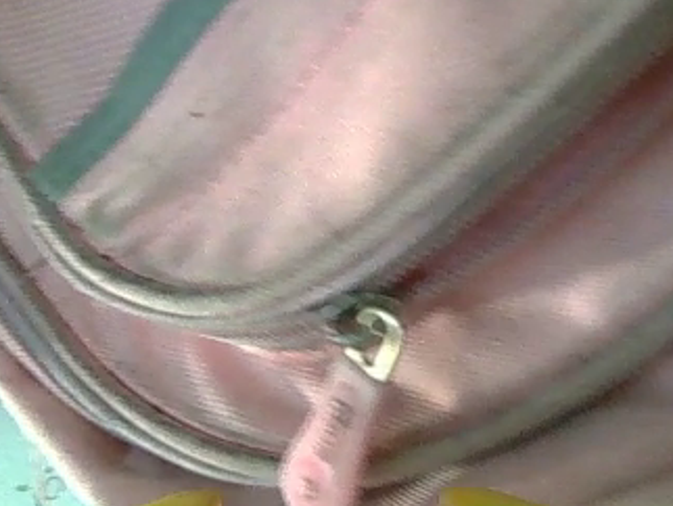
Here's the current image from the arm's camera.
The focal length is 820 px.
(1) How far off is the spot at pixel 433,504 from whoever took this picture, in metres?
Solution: 0.135
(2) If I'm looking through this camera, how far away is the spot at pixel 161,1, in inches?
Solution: 5.8
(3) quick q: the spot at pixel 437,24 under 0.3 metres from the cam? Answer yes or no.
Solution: yes
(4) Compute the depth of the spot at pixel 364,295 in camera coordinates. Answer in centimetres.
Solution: 12.8
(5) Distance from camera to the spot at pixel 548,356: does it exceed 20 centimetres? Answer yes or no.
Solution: no
